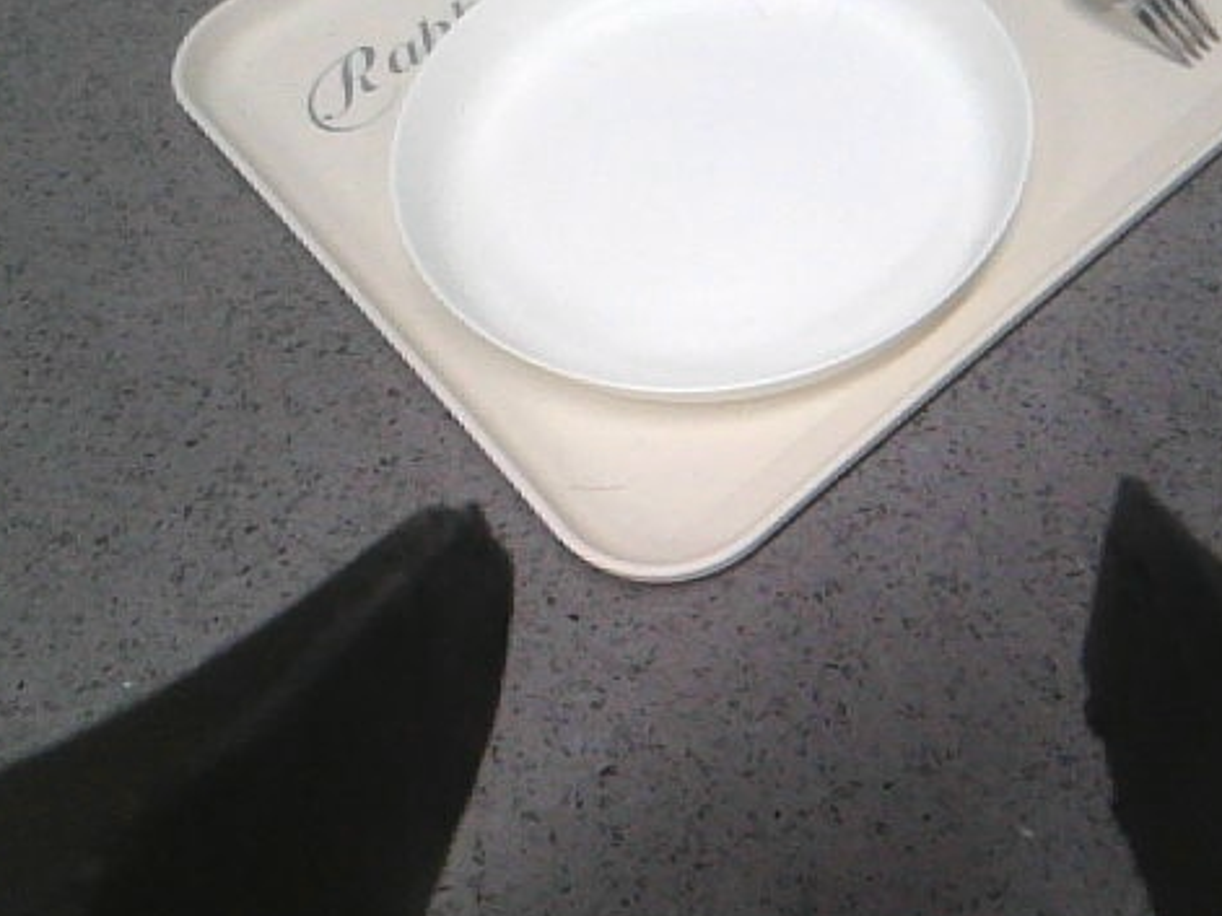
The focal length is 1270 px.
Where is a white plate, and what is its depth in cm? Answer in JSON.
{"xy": [719, 146], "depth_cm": 38.1}
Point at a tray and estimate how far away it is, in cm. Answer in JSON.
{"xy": [660, 491], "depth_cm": 32.0}
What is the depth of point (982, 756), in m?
0.281
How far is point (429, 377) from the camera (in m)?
0.332
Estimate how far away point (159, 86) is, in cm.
41.9
